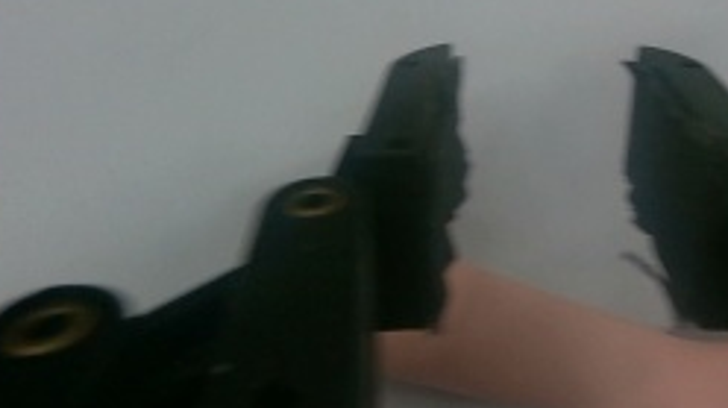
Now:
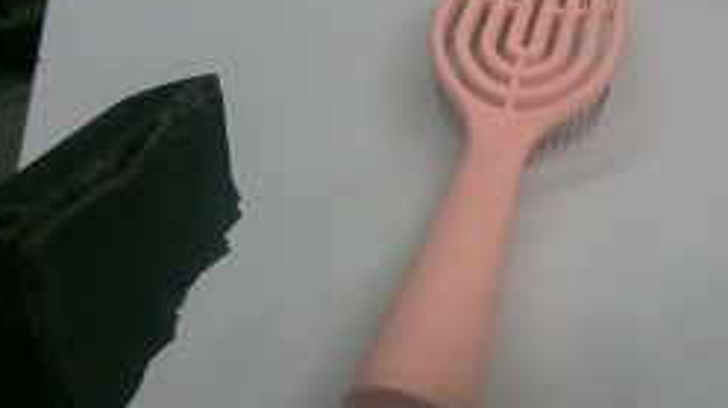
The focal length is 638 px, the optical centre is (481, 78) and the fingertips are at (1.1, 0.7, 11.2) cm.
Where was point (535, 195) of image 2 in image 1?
out of view
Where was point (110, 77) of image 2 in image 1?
[80, 216]
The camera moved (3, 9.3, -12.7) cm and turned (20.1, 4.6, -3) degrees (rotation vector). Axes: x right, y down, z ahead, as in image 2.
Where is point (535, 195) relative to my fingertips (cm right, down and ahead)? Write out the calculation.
Match in image 1: out of view, so can't triangulate
Depth by eye ≈ 22.6 cm
Right of the camera = (x − centre x) × depth ÷ focal length = (535 − 481) × 22.6 ÷ 638 = 1.9 cm
Down from the camera = (y − centre y) × depth ÷ focal length = (195 − 78) × 22.6 ÷ 638 = 4.1 cm
From the fingertips = (right, down, depth) − fingertips = (1.9, 4.1, 22.6) − (1.1, 0.7, 11.2) = (0.8, 3.4, 11.4) cm
Would closing now pinch that exact spot? no
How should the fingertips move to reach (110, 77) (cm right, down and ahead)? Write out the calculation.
Match in image 1: (80, 216)
Lens distortion: small
Corrected for the turn = (80, 216) rotated by (-20.1, -4.6, 3) degrees = (-82, 470)
Disparity in y = 470 − 77 = 393 px
Pixels from centre = 470 − 78 = 392 px
Depth = (focal length × move down − pixels from centre × move ahead) ÷ disparity = (638 × 9.3 − 392 × (-12.7)) ÷ 393 = (5933.4 − (-4978.4)) ÷ 393 = 10911.8 ÷ 393 = 27.8 cm
Right of the camera ≈ -16.4 cm
Down from the camera ≈ -0.1 cm
From the fingertips = (right, down, depth) − fingertips = (-16.4, -0.1, 27.8) − (1.1, 0.7, 11.2) = (-17.5, -0.8, 16.6) cm
Would closing now pinch that exact spot? no
